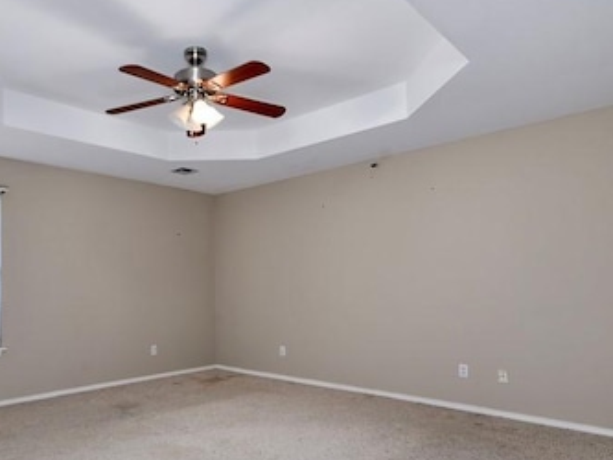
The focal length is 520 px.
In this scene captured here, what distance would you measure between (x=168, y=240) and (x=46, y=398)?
2.39 m

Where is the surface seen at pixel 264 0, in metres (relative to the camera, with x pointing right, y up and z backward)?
(-0.26, 1.22, -2.91)

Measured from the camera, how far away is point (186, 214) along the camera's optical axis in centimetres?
653

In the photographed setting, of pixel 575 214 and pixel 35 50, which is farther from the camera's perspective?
pixel 575 214

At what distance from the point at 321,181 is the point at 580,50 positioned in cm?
295

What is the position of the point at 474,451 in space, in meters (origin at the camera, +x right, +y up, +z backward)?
(1.10, -1.52, -3.70)

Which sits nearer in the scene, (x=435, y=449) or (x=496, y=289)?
(x=435, y=449)

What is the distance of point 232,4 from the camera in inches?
115

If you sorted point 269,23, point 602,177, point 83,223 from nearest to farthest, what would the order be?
point 269,23 < point 602,177 < point 83,223

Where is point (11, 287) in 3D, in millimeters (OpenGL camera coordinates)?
(-2846, -552, -4524)

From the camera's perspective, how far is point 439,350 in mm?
4981

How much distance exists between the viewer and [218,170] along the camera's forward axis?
18.3ft

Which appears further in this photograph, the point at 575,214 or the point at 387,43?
the point at 575,214

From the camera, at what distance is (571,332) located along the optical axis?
4.43 m

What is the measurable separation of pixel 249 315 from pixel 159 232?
1.53 meters

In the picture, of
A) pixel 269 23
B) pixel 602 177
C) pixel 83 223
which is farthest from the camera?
pixel 83 223

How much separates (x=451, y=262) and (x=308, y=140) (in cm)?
169

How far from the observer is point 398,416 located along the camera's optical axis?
4.52 metres

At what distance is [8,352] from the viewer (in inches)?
174

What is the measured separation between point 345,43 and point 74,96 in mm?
2130

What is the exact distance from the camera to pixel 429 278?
200 inches

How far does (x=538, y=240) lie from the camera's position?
15.1 feet

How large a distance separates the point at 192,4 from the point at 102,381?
4085 mm
